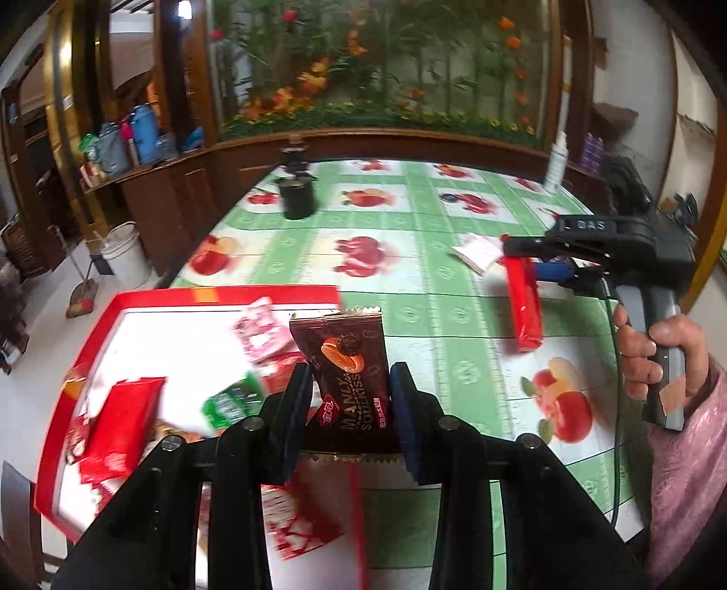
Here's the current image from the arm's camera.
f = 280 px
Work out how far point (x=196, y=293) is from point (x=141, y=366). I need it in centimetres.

Around 9.2 cm.

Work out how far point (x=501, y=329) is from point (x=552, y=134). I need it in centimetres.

Around 150.1 cm.

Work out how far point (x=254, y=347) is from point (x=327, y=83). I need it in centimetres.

Around 131.1 cm.

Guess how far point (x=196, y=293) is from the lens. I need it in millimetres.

Around 252 mm.

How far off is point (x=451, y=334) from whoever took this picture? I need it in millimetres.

Around 247 mm.

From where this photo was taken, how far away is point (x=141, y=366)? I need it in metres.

Around 0.203 m.

